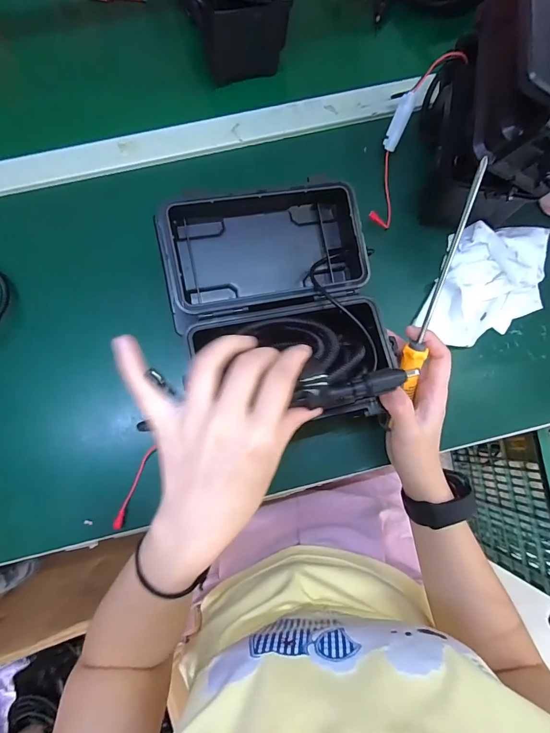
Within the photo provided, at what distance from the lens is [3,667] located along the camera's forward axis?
2.678 ft

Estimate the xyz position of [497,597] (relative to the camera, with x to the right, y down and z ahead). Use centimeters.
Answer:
(21.0, 21.7, 35.2)

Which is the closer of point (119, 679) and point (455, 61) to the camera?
point (119, 679)

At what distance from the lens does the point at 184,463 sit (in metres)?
0.23

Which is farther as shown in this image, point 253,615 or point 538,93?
point 253,615

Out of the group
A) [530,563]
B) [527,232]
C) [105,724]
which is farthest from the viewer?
[530,563]

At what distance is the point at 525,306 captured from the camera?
0.42m

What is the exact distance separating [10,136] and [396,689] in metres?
1.06

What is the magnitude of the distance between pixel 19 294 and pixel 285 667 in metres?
0.43

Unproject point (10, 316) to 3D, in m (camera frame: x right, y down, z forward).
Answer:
(-0.289, -0.055, 0.409)

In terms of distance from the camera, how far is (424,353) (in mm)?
331

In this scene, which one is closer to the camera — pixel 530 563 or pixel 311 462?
pixel 311 462

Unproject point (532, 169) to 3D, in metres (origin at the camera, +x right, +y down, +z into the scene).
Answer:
(0.222, -0.171, 0.323)

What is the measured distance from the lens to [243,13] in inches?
15.41

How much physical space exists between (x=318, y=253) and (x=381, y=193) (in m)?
0.15

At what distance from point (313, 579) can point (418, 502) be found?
0.14 m

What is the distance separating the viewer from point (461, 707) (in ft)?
0.67

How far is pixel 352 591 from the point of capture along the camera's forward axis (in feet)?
1.32

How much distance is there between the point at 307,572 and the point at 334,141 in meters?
0.49

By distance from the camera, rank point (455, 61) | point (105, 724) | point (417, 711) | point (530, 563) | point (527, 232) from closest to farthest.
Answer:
1. point (417, 711)
2. point (105, 724)
3. point (455, 61)
4. point (527, 232)
5. point (530, 563)

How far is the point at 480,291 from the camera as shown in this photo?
417 mm

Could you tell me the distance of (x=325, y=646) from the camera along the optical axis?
0.25 m

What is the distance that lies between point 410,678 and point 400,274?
0.38 metres
